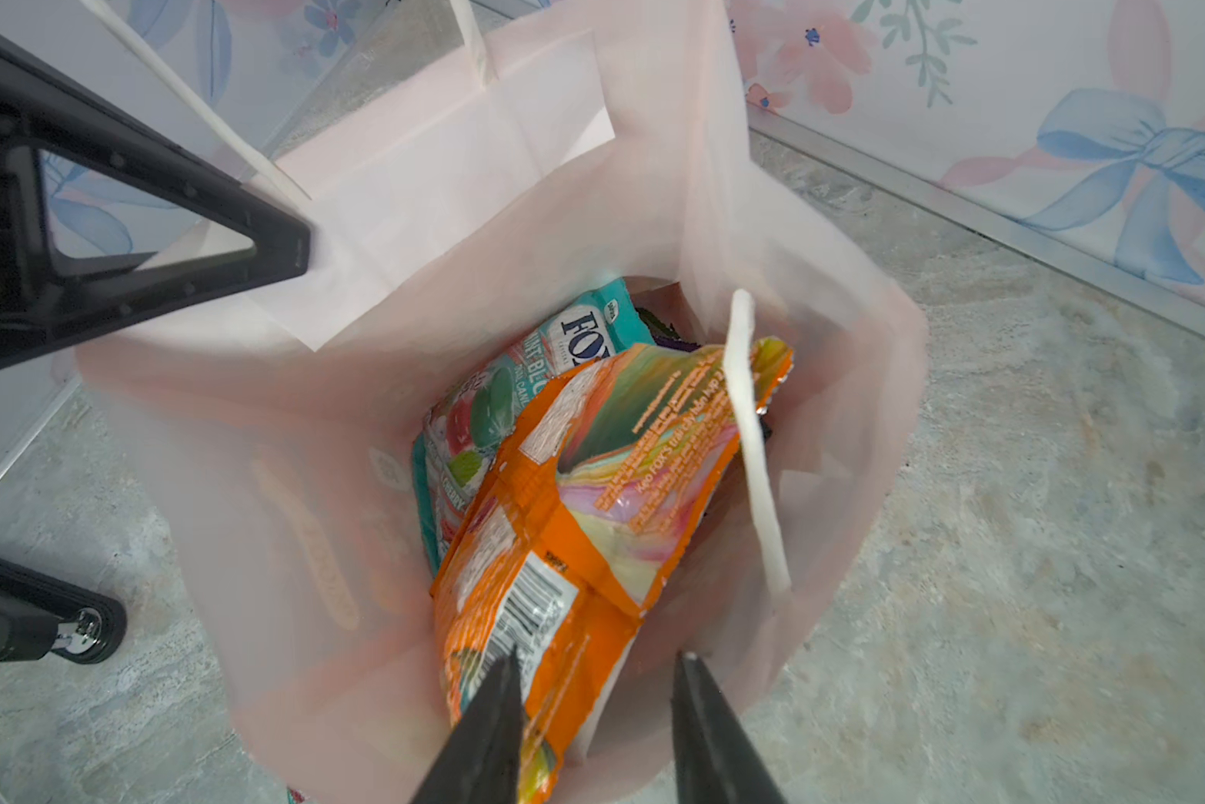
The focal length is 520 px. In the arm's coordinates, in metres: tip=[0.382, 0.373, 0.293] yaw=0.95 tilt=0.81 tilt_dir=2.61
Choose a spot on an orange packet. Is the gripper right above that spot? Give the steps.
Orange packet: pixel (538, 567)
Where the gripper would land: (601, 663)
Gap right in the image ≈ -0.018 m
Gap up in the image ≈ 0.020 m
Image right, in the arm's axes = (cos(yaw), sin(yaw)) = (cos(0.95), sin(0.95)) = (0.582, 0.813)
Image up, in the arm's axes = (-sin(yaw), cos(yaw)) = (-0.813, 0.582)
Move = gap right × image right + gap up × image up = -0.018 × (0.582, 0.813) + 0.020 × (-0.813, 0.582) = (-0.027, -0.003) m
Goal = tip + move = (0.382, 0.373) + (-0.027, -0.003) = (0.355, 0.370) m
Length of the move = √((-0.027)² + (-0.003)²) = 0.027 m
Lined up (within 0.02 m)? 0.027 ≥ 0.02, so no
